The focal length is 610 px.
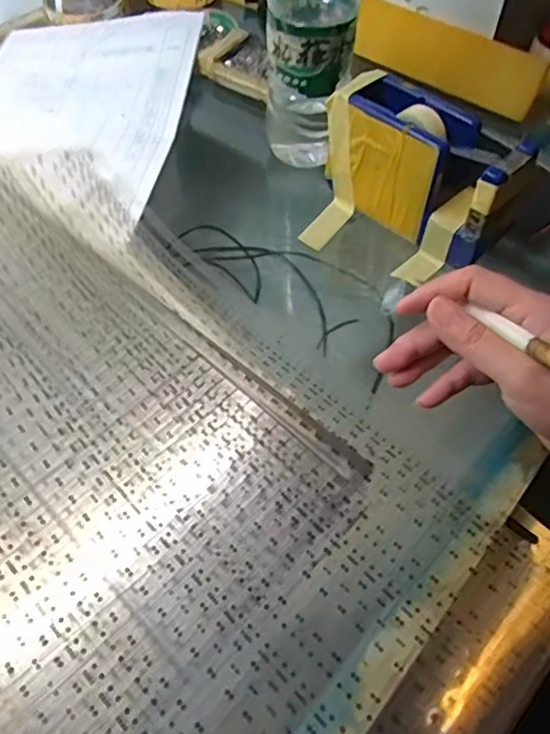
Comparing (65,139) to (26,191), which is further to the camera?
(65,139)

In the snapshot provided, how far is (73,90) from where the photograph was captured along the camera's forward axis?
555 mm

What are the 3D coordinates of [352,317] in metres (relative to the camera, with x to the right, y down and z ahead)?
(0.078, -0.051, 0.621)

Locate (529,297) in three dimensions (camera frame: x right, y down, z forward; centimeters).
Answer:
(13.1, -3.6, 31.7)

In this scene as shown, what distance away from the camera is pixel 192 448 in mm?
335

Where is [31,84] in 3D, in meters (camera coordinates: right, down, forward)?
(-0.229, -0.266, 0.559)

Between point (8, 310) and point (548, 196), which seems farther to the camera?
point (548, 196)

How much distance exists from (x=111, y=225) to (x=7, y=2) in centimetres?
39.0

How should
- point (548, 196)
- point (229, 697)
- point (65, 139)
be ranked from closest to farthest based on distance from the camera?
point (229, 697), point (548, 196), point (65, 139)

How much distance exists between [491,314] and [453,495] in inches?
3.82

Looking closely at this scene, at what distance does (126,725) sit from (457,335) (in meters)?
0.233

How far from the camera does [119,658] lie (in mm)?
262

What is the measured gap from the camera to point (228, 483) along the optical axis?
325 mm

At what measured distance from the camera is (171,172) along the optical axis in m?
1.048

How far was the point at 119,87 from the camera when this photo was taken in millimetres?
550

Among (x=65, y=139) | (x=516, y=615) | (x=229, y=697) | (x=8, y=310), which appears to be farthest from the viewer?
(x=65, y=139)

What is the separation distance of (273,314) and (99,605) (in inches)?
15.69

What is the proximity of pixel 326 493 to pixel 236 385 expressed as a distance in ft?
0.277

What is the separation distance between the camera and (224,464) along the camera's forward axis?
12.99 inches

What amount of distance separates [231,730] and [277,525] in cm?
9.1

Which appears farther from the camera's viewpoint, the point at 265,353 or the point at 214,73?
the point at 214,73

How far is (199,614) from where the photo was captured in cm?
28.1

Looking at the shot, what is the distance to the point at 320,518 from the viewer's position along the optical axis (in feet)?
1.037
